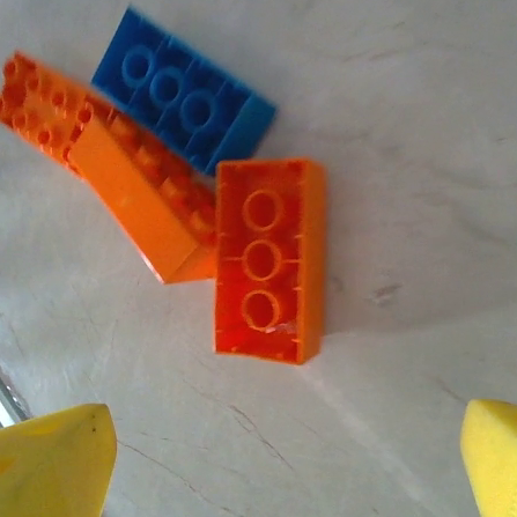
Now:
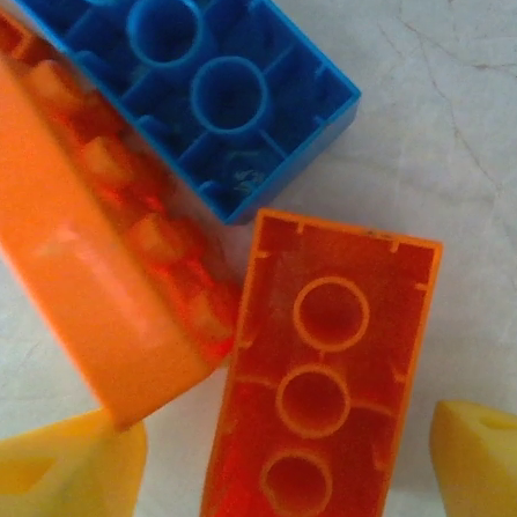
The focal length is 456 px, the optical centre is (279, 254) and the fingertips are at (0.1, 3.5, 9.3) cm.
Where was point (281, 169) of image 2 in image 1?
[226, 140]
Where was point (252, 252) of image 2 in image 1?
[218, 185]
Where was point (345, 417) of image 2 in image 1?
[278, 267]
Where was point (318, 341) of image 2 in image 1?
[258, 226]
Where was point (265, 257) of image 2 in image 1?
[225, 186]
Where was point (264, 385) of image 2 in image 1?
[239, 260]
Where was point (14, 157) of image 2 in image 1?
[108, 164]
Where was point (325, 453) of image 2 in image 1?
[270, 288]
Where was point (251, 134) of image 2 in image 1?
[213, 126]
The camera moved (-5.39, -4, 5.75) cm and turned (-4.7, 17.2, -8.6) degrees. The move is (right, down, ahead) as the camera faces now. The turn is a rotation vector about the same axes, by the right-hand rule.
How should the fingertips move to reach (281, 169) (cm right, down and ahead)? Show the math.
Match in image 1: (226, 140)
Lens distortion: small
Corrected for the turn = (226, 140) rotated by (4.7, -17.2, 8.6) degrees = (98, 70)
Disparity in x = 98 − 281 = -183 px
Pixels from centre = 98 − 279 = -181 px
Depth = (focal length × move right − pixels from centre × move ahead) / disparity = (456 × (-5.39) − (-181) × 5.75) / (-183) = (-2457.84 − (-1040.75)) / (-183) = -1417.09 / (-183) = 7.7 cm
Right of the camera = (x − centre x) × depth / focal length = (281 − 279) × 7.7 / 456 = 0.0 cm
Down from the camera = (y − centre y) × depth / focal length = (169 − 254) × 7.7 / 456 = -1.4 cm
From the fingertips = (right, down, depth) − fingertips = (0.0, -1.4, 7.7) − (0.1, 3.5, 9.3) = (-0.1, -4.9, -1.6) cm
Between the fingers? no
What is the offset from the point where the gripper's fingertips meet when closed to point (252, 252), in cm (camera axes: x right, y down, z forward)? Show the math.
Match in image 1: (218, 185)
Lens distortion: small
Corrected for the turn = (218, 185) rotated by (4.7, -17.2, 8.6) degrees = (82, 118)
Disparity in x = 82 − 252 = -170 px
Pixels from centre = 82 − 279 = -197 px
Depth = (focal length × move right − pixels from centre × move ahead) / disparity = (456 × (-5.39) − (-197) × 5.75) / (-170) = (-2457.84 − (-1132.75)) / (-170) = -1325.09 / (-170) = 7.8 cm
Right of the camera = (x − centre x) × depth / focal length = (252 − 279) × 7.8 / 456 = -0.5 cm
Down from the camera = (y − centre y) × depth / focal length = (252 − 254) × 7.8 / 456 = 0.0 cm
From the fingertips = (right, down, depth) − fingertips = (-0.5, 0.0, 7.8) − (0.1, 3.5, 9.3) = (-0.6, -3.5, -1.5) cm
Between the fingers? no
